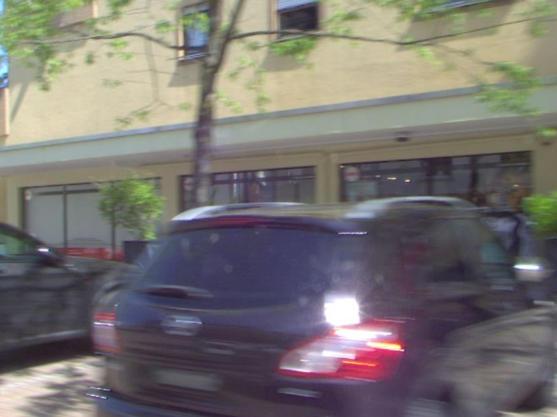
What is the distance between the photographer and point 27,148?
53.9ft

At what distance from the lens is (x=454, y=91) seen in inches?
500

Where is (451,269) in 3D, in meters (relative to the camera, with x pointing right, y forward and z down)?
(0.96, 3.66, 0.33)

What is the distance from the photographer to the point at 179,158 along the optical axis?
16.0 meters

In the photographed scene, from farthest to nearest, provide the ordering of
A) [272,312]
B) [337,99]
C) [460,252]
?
1. [337,99]
2. [460,252]
3. [272,312]

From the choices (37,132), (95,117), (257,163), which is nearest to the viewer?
(257,163)

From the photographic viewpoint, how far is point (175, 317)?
9.04 ft

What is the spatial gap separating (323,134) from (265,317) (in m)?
9.33

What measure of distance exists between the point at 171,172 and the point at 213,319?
46.2 feet

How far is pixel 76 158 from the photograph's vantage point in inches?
608

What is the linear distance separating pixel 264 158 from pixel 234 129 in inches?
84.0

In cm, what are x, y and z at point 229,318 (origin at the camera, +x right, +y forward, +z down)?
(-21, 273, 44)

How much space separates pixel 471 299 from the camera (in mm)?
3408

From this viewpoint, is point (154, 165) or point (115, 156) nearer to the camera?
point (115, 156)

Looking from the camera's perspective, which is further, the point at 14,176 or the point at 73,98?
the point at 14,176

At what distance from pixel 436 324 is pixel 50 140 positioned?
704 inches

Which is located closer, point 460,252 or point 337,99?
point 460,252

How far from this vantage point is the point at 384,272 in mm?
2960

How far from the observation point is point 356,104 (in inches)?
453

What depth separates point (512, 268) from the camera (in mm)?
4675

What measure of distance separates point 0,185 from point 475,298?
64.3 feet

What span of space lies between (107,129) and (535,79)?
12160 millimetres

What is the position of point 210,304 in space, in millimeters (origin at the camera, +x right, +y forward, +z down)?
(-299, 2875, 405)
